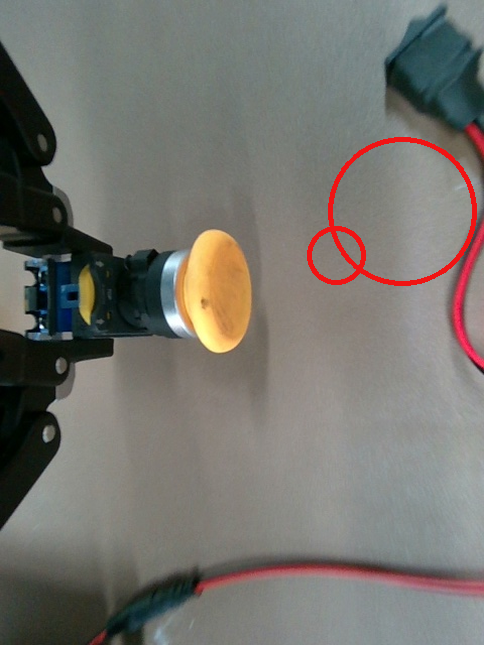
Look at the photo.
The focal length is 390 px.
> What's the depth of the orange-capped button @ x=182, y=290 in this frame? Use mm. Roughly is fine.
Roughly 120 millimeters
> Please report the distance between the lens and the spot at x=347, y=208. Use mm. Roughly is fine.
Roughly 145 millimeters
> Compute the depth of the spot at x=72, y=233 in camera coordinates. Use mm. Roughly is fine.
Roughly 128 millimeters
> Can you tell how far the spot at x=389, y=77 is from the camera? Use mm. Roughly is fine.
Roughly 131 millimeters
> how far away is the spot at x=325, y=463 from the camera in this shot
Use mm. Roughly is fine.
Roughly 151 millimeters
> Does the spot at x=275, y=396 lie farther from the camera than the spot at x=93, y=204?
No
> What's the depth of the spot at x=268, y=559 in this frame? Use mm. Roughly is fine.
Roughly 161 millimeters
